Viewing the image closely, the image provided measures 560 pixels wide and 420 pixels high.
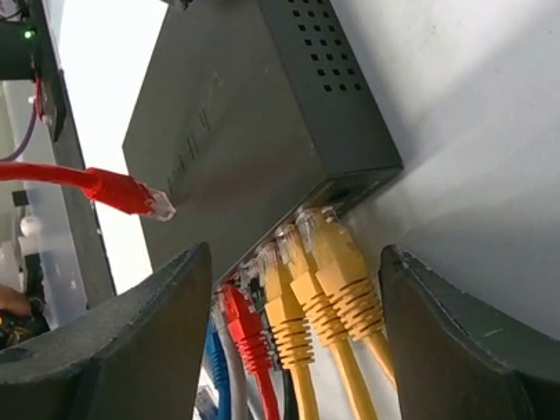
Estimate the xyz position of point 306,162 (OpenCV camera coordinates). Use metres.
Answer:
(0.007, -0.012, 0.136)

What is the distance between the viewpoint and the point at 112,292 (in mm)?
484

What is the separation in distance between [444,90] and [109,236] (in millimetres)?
391

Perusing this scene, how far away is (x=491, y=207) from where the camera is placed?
12.0 centimetres

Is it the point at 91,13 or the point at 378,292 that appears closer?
the point at 378,292

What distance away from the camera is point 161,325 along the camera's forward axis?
95 mm

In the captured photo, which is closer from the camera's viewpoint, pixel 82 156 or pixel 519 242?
pixel 519 242

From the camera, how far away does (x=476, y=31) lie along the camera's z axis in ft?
0.38

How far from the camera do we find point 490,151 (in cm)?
11.8

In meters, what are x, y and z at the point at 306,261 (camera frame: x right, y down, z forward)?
(0.008, 0.015, 0.160)

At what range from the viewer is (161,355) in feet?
0.31

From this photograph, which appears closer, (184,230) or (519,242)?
(519,242)

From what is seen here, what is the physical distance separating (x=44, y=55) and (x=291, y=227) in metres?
0.51

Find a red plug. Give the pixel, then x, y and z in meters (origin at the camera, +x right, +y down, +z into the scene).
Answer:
[239,312], at (-0.015, 0.039, 0.205)

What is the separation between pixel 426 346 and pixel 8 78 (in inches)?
23.70

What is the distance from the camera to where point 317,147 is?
133 mm

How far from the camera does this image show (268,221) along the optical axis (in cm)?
15.7

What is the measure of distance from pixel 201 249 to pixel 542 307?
0.08 metres
